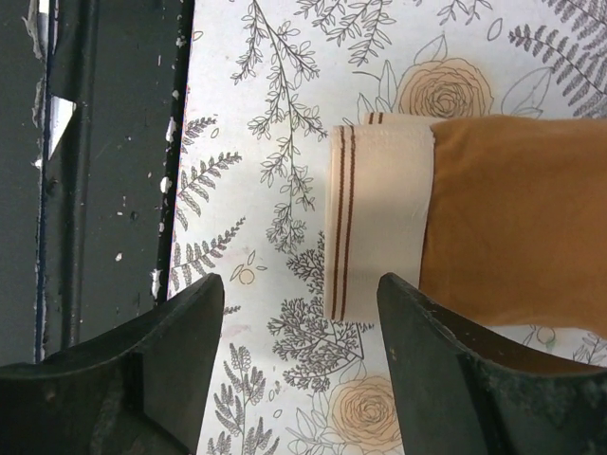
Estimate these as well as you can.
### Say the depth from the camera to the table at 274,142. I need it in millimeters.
Around 185mm

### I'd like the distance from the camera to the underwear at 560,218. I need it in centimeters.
Around 15.2cm

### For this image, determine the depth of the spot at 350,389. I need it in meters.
Around 0.198m

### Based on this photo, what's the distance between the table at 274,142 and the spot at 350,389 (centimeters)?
Around 12.3cm

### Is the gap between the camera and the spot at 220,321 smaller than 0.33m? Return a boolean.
True

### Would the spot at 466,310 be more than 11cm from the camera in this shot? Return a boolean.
True

